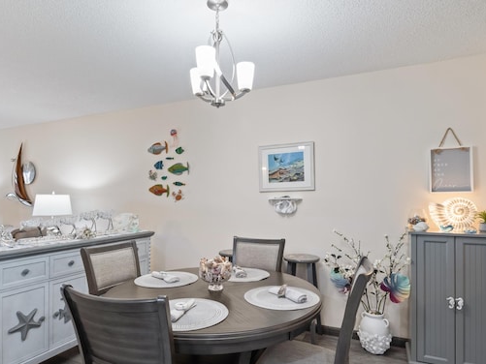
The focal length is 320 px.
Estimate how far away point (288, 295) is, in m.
1.671
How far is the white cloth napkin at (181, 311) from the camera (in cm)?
148.8
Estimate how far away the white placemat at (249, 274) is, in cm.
217.4
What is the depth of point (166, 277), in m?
2.105
